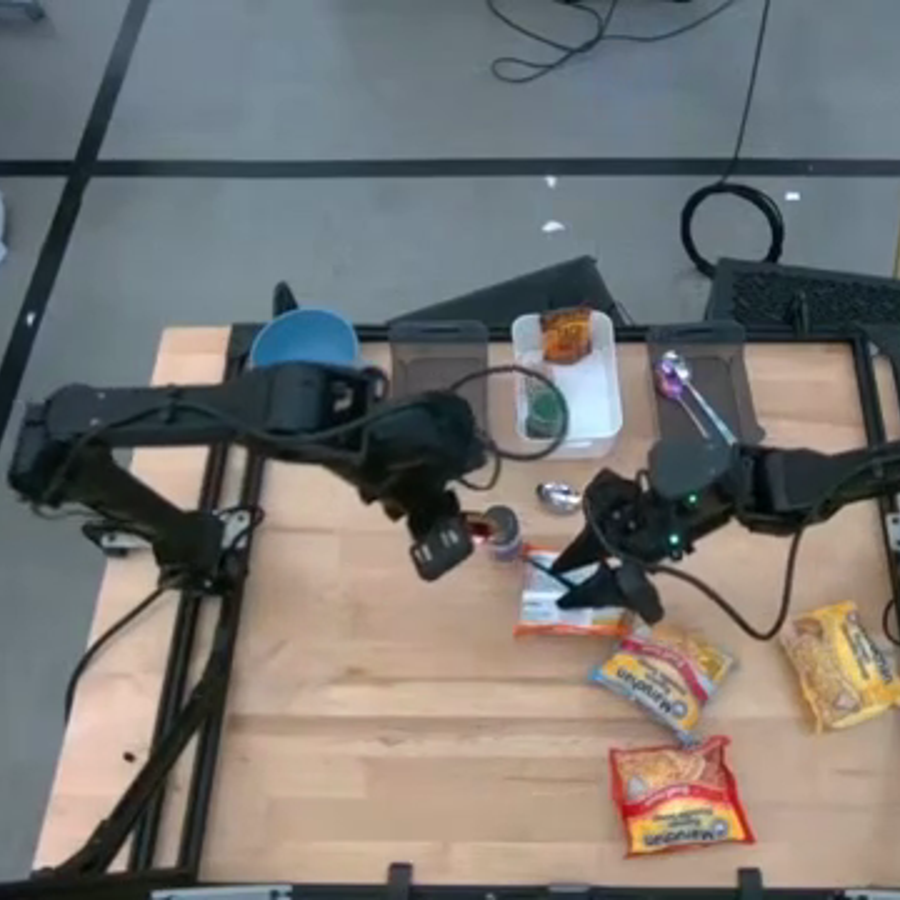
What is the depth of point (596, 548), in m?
0.847
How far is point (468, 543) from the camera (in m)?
0.701
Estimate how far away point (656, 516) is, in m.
0.772
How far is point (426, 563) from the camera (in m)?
0.701
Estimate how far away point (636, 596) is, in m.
0.724
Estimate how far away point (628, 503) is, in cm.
73.7
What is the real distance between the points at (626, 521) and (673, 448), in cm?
8.2
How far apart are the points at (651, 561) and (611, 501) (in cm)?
8.9
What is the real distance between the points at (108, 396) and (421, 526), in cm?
27.8
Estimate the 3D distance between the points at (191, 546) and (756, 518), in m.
0.616
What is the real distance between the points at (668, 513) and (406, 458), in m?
0.269
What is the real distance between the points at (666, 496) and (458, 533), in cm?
21.7
